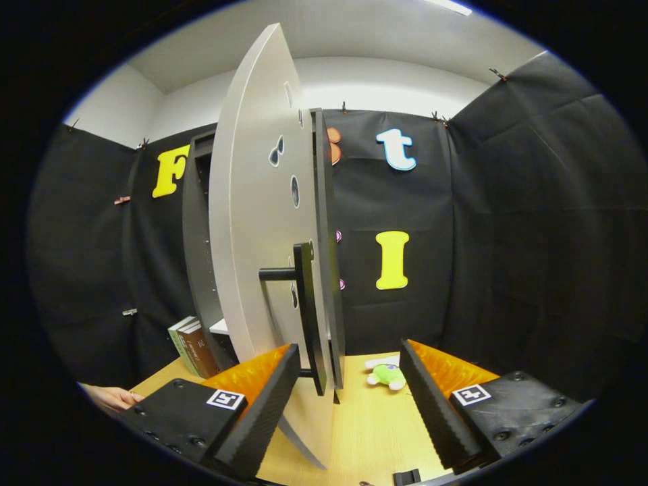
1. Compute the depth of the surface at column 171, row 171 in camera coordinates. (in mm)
855 millimetres
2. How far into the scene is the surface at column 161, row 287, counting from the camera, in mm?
887 millimetres
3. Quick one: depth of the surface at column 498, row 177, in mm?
696 millimetres
